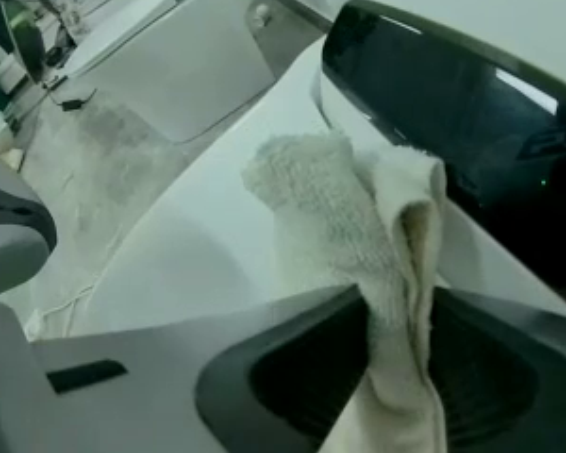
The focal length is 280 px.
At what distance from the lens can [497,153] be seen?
2.62 inches

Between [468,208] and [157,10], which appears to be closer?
[468,208]

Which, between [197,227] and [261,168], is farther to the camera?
[197,227]

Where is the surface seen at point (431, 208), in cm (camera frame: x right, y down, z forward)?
(4.7, -0.4, 8.5)

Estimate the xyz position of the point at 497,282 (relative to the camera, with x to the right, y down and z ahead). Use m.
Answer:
(0.066, 0.022, 0.076)

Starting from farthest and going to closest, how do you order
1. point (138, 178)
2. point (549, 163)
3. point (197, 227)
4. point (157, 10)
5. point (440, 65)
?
1. point (138, 178)
2. point (157, 10)
3. point (197, 227)
4. point (440, 65)
5. point (549, 163)

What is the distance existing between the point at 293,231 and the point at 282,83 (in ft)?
0.376

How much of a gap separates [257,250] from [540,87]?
0.153 meters

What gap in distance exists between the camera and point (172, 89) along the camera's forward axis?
79.6 cm

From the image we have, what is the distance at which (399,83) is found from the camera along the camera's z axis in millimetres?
93

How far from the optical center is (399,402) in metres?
0.105

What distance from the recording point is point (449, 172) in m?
0.082

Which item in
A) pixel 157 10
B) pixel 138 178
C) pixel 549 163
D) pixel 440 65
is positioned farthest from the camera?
pixel 138 178

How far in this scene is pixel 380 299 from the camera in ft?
0.304

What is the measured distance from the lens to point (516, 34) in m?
0.060

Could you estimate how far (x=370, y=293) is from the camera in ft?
0.310

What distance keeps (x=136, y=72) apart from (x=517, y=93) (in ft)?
2.870

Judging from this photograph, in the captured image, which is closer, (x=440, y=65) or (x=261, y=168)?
(x=440, y=65)

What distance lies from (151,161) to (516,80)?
114.7 cm

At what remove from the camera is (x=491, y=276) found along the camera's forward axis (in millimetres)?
77

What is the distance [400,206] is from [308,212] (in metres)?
0.034

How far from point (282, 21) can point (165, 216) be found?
129.0 cm

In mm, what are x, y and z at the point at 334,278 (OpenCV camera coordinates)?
(18, 19, 104)
